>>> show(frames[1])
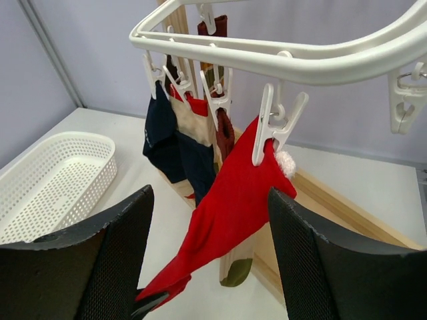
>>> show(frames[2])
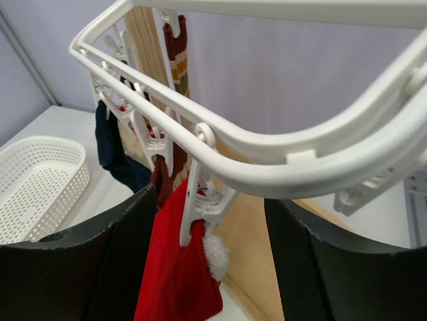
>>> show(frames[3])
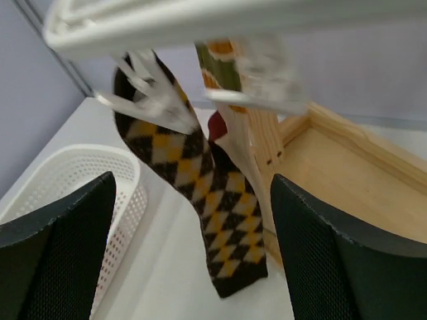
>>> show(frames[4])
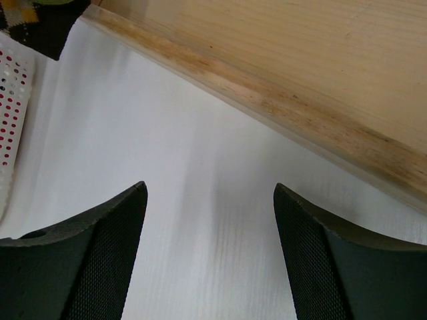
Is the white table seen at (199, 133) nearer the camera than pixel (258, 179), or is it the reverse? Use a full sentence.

Checking the white table seen at (199, 133) against pixel (258, 179), the one with less depth is pixel (258, 179).

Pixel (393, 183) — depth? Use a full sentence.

The scene depth at pixel (393, 183) is 0.111m.

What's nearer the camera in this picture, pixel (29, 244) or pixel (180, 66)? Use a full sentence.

Of the two, pixel (29, 244) and pixel (180, 66), the one nearest the camera is pixel (29, 244).

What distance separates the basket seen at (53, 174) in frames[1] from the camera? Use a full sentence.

The distance between the camera and the basket seen at (53, 174) in frames[1] comes out to 0.723m.

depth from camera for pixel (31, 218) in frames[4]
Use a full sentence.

The depth of pixel (31, 218) in frames[4] is 0.326m.

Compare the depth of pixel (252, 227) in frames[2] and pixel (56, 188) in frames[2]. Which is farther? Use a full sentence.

For pixel (252, 227) in frames[2] versus pixel (56, 188) in frames[2], the deeper object is pixel (56, 188) in frames[2].

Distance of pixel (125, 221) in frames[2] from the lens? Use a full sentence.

Along the camera's viewing axis, pixel (125, 221) in frames[2] is 0.097m out.

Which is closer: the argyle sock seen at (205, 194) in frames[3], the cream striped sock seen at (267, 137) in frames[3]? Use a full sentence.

In the depth comparison of the argyle sock seen at (205, 194) in frames[3] and the cream striped sock seen at (267, 137) in frames[3], the closer one is the argyle sock.

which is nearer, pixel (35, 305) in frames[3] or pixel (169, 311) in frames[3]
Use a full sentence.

Of pixel (35, 305) in frames[3] and pixel (169, 311) in frames[3], the shallower in depth is pixel (35, 305) in frames[3].

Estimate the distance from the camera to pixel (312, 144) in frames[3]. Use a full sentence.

The scene depth at pixel (312, 144) in frames[3] is 0.551m.

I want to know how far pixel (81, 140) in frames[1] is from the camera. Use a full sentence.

Pixel (81, 140) in frames[1] appears at a camera distance of 0.724m.

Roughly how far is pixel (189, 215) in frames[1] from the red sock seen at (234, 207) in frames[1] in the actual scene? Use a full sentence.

The actual distance between pixel (189, 215) in frames[1] and the red sock seen at (234, 207) in frames[1] is close to 0.424m.

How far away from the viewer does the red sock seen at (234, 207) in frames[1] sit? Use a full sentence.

Relative to the camera, the red sock seen at (234, 207) in frames[1] sits at a depth of 0.188m.

